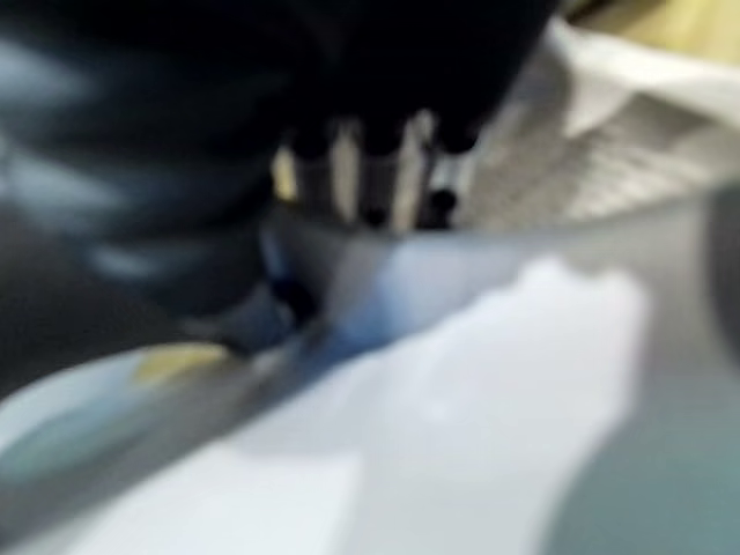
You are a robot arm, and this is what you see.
The z-distance from the camera to the spot at (335, 511) is 0.075 metres.
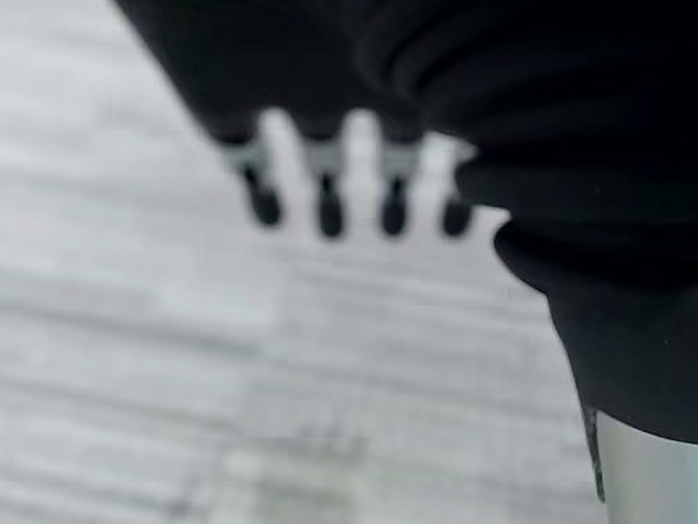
The z-distance from the camera to the spot at (115, 379) is 0.412 metres.
